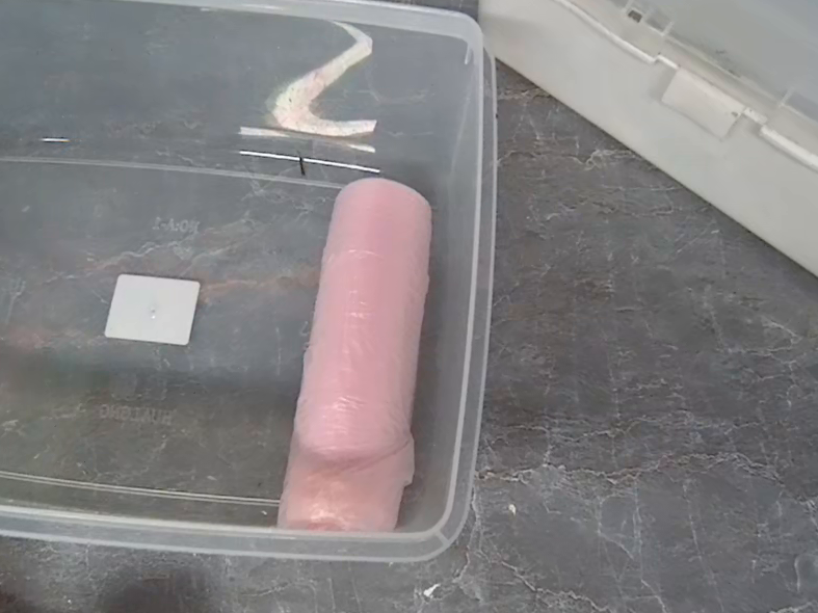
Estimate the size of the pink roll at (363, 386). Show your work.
Actual span ≈ 14.1 cm
Edge pixels: (339, 530), (398, 183)
Span in pixels = √((398 - 339)² + (530 - 183)²) = 352 px
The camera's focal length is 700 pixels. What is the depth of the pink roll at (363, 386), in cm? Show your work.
Depth = focal length × actual span / span in pixels = 700 × 14.1 / 352 = 28.0 cm
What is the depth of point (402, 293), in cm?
29.7
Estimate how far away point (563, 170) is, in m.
0.362
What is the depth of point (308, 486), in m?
0.265
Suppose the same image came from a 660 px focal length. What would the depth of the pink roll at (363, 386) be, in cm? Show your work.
Depth = focal length × actual span / span in pixels = 660 × 14.1 / 352 = 26.4 cm
